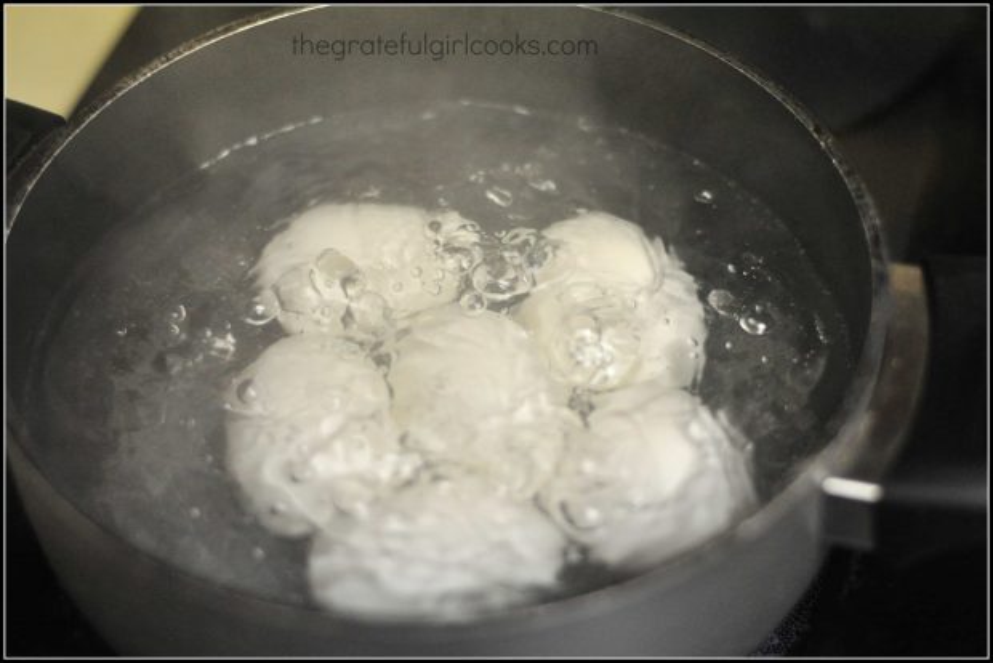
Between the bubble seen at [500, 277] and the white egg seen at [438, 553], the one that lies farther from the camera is the bubble.
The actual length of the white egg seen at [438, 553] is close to 5 cm.
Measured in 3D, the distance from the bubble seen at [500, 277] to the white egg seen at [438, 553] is 9 cm.
